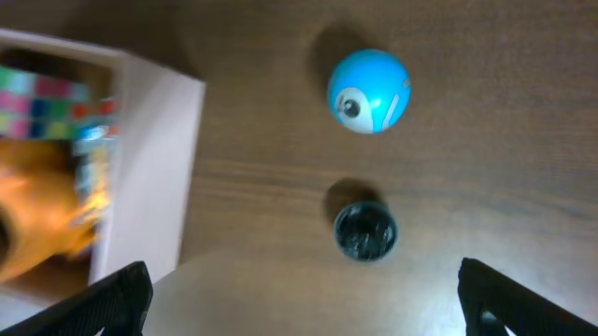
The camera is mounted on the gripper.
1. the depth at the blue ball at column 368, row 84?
20.4 cm.
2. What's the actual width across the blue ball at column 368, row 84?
5.8 cm.
